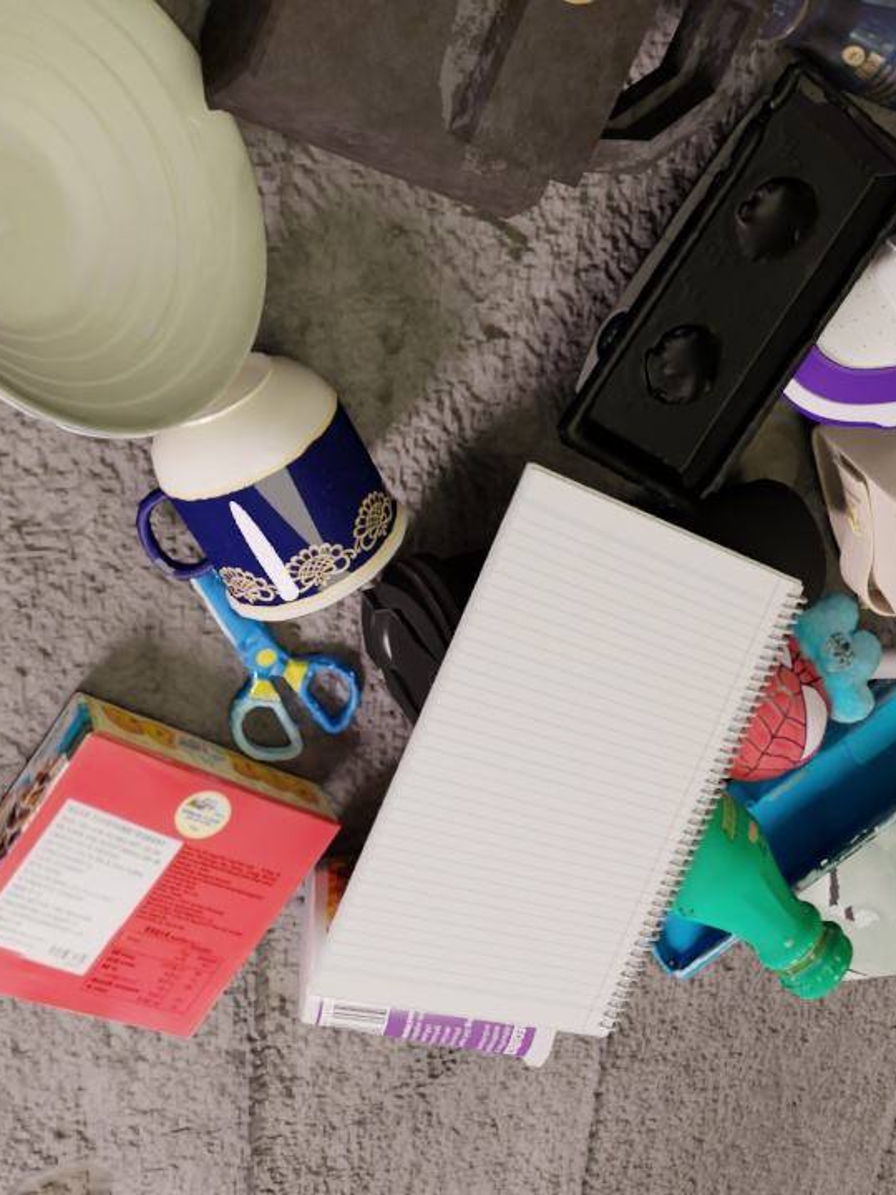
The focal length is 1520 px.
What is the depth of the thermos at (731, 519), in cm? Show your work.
Edges: (365, 654), (814, 516)
True size across the line of sight ≈ 23.0 cm
Apparent size = sqrt((814 - 365)^2 + (654 - 516)^2) = 470 px
Distance from the camera = focal length * true size / apparent size = 1520 * 23.0 / 470 = 74.4 cm
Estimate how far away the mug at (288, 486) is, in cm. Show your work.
Edges: (197, 416), (348, 596)
True size across the line of sight ≈ 9.9 cm
Apparent size = sqrt((348 - 197)^2 + (596 - 416)^2) = 235 px
Distance from the camera = focal length * true size / apparent size = 1520 * 9.9 / 235 = 64.0 cm
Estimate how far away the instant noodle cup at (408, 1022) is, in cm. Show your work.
Edges: (312, 869), (539, 1068)
True size across the line of sight ≈ 15.6 cm
Apparent size = sqrt((539 - 312)^2 + (1068 - 869)^2) = 302 px
Distance from the camera = focal length * true size / apparent size = 1520 * 15.6 / 302 = 78.5 cm
